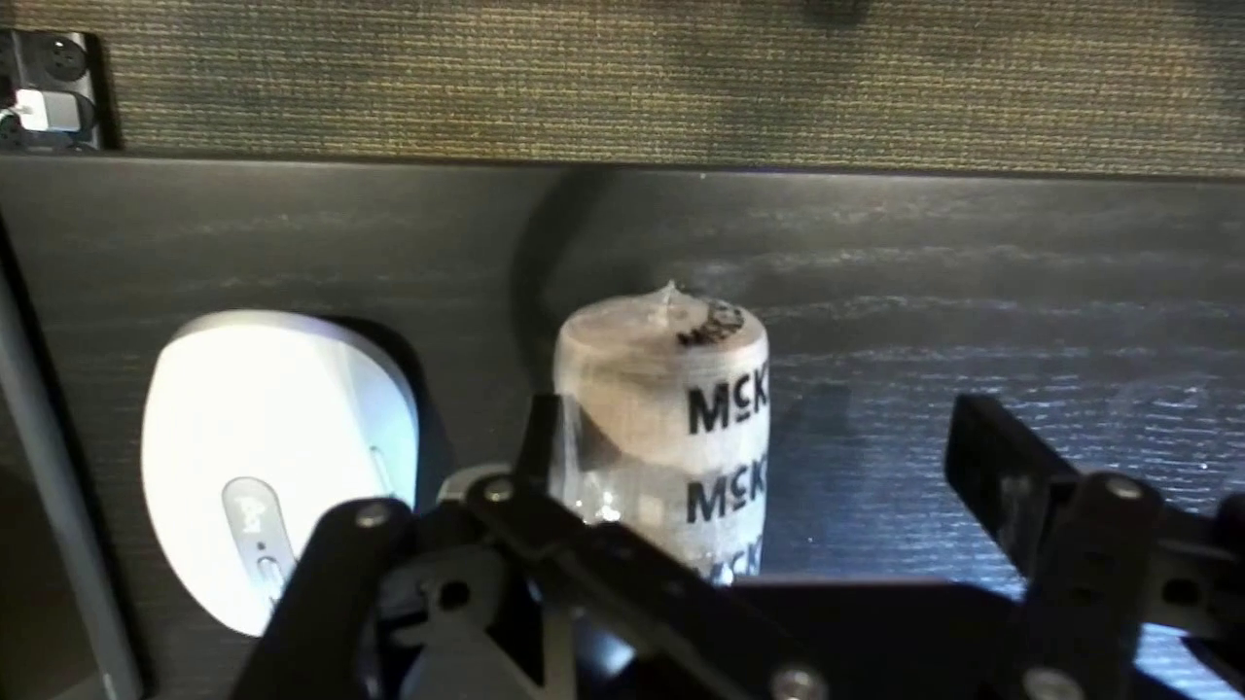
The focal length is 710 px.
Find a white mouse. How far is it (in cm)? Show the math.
Position in the image: (271, 446)
Edges: (156, 535), (381, 347)
Size in pixels = sqrt((381 - 156)**2 + (535 - 347)**2) = 293 px
Physical size ~ 7.0 cm
Depth = focal length * physical size / size in pixels = 710 * 7.0 / 293 = 17.0 cm
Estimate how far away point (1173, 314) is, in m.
0.196
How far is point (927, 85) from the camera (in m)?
0.871
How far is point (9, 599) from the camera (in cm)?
20.8
